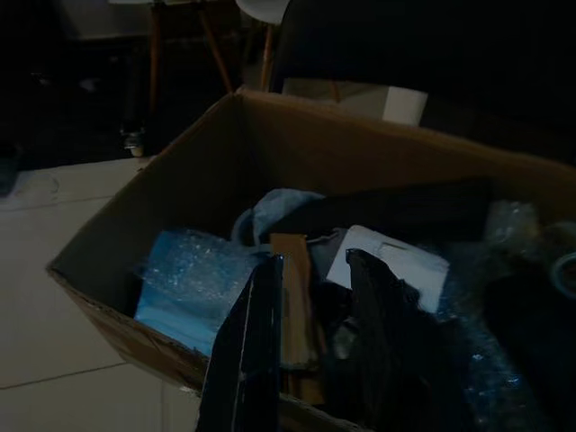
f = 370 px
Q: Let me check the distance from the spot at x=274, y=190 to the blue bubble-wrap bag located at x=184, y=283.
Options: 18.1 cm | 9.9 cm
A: 18.1 cm
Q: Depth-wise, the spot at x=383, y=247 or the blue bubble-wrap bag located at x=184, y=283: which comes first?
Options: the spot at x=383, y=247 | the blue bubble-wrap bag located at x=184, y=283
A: the spot at x=383, y=247
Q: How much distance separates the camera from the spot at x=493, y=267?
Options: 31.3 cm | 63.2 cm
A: 31.3 cm
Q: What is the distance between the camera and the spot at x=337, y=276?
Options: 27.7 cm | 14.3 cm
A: 27.7 cm
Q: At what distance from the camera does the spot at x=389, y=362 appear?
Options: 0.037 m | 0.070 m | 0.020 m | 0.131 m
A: 0.070 m
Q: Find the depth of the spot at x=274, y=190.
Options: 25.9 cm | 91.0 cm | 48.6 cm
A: 48.6 cm
